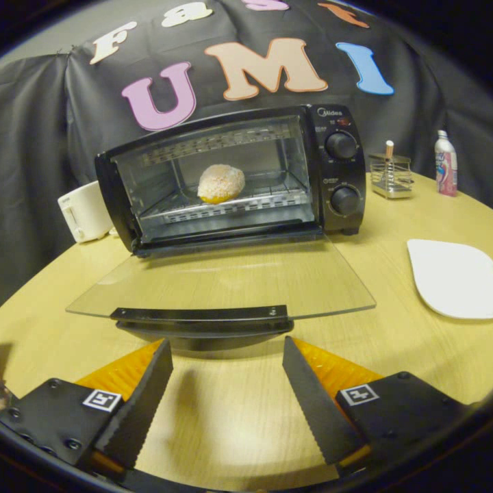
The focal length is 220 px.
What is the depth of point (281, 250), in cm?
29.0
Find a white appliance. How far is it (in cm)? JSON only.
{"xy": [85, 212], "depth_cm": 49.2}
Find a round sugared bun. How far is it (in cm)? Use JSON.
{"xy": [220, 183], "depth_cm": 26.4}
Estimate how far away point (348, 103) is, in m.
0.48
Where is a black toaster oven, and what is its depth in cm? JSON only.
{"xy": [333, 171], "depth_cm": 22.2}
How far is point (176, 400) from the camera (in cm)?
13.7
